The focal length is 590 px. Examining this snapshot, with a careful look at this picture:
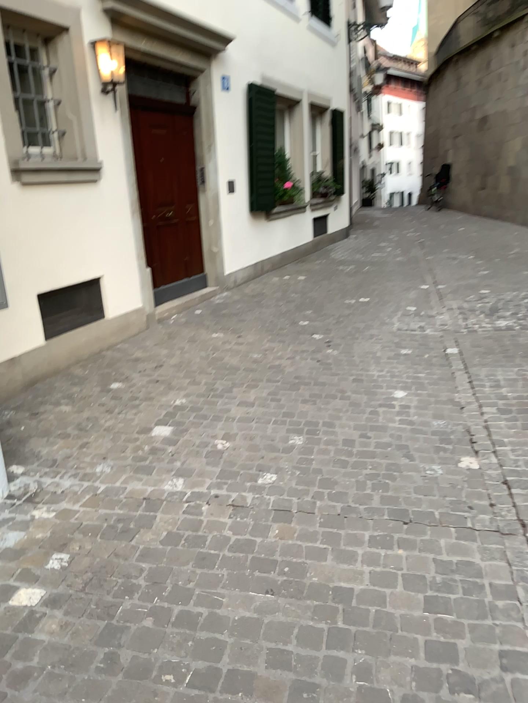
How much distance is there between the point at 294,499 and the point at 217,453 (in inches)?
24.1

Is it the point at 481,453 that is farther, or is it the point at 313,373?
the point at 313,373

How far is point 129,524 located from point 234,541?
1.55ft

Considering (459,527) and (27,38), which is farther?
(27,38)

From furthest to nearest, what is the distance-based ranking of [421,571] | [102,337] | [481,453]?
[102,337] > [481,453] > [421,571]

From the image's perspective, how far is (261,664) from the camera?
5.95ft

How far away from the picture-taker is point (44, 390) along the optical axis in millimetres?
4043

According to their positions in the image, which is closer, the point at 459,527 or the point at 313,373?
the point at 459,527

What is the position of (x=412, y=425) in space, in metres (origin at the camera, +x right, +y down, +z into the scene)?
(0.85, 0.44, 3.40)

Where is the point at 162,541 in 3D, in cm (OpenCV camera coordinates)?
(-42, 79, 242)

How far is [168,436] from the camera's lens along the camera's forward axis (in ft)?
11.0

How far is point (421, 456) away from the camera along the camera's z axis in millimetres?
3053

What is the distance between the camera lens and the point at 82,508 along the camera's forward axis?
105 inches

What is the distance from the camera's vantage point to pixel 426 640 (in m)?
1.89

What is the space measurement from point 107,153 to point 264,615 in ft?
13.6

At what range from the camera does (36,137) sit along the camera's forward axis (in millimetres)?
4141

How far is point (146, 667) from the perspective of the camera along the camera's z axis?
1813mm

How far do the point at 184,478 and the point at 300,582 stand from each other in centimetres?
93

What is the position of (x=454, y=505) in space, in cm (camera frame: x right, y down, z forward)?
(84, 70, 262)

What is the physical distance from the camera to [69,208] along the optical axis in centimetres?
445

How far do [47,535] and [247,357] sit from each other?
2372 millimetres

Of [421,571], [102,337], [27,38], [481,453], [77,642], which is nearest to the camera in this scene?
[77,642]

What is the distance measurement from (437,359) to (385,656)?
2962mm
